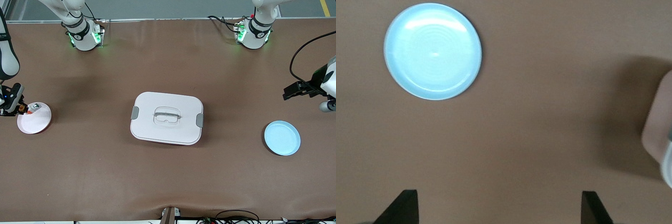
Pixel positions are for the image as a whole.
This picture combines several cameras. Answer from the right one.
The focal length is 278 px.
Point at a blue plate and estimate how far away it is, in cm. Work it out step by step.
Location: (433, 51)
Opposite edges: (384, 45), (481, 57)
Span in pixels = sqrt((481 - 384)**2 + (57 - 45)**2) = 98 px
True span ~ 18.8 cm
Distance = focal length * true span / span in pixels = 278 * 18.8 / 98 = 53.3 cm
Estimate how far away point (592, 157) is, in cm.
61.1
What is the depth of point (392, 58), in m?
0.54
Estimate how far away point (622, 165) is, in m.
0.62
